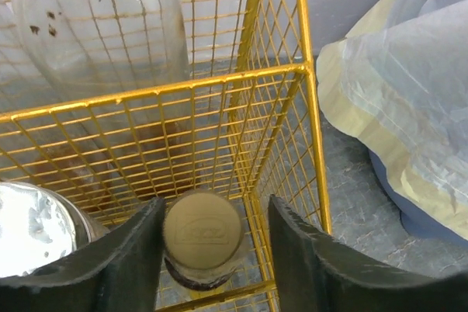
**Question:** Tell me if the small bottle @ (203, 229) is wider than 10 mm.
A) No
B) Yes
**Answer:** B) Yes

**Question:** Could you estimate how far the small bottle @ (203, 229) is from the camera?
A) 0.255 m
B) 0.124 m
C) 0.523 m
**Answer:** B) 0.124 m

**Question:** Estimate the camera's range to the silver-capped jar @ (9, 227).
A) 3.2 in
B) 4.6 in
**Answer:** B) 4.6 in

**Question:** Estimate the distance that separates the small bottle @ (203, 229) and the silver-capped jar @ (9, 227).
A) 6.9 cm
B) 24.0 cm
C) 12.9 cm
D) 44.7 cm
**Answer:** A) 6.9 cm

